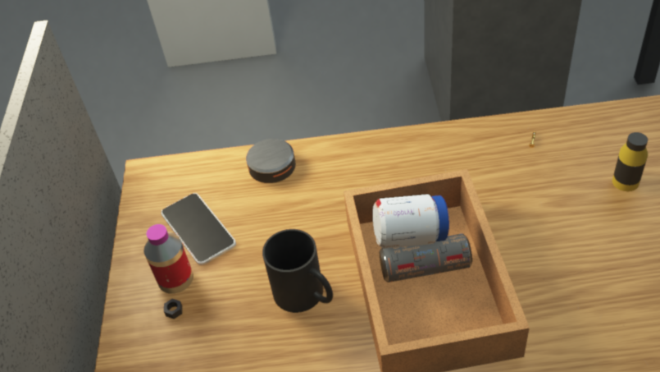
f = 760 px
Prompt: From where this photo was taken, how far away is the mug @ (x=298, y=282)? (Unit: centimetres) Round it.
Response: Roughly 109 centimeters.

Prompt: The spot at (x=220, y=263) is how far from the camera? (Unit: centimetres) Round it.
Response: I'd estimate 122 centimeters.

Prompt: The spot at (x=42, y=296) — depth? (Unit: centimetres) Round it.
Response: 104 centimeters, roughly.

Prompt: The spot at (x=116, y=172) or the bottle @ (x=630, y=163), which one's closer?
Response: The bottle @ (x=630, y=163) is closer to the camera.

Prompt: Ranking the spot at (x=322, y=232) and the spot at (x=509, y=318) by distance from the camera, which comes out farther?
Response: The spot at (x=322, y=232) is the farther one.

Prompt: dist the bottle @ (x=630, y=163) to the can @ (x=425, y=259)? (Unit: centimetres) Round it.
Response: I get 37 centimeters.

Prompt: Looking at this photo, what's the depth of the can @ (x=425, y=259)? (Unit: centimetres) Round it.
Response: Looks like 112 centimeters.

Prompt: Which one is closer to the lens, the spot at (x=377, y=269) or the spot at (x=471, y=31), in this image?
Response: It's the spot at (x=377, y=269).

